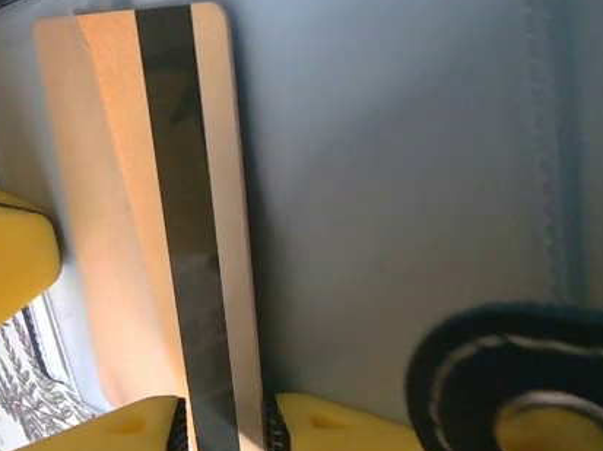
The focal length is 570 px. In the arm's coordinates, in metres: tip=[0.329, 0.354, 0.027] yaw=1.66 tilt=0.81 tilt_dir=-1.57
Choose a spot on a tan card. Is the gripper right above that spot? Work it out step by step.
Tan card: at (116, 219)
Where the gripper would land: (231, 416)
Offset right in the image ≈ -0.027 m
Offset up in the image ≈ 0.028 m
Image right, in the arm's axes = (cos(yaw), sin(yaw)) = (cos(1.66), sin(1.66)) = (-0.089, 0.996)
Image up, in the arm's axes = (-sin(yaw), cos(yaw)) = (-0.996, -0.089)
Move = offset right × image right + offset up × image up = -0.027 × (-0.089, 0.996) + 0.028 × (-0.996, -0.089) = (-0.025, -0.029) m
Target = tip + move = (0.329, 0.354) + (-0.025, -0.029) = (0.304, 0.325) m
Length of the move = √((-0.025)² + (-0.029)²) = 0.038 m
Lined up (within 0.02 m)? 0.038 ≥ 0.02, so no
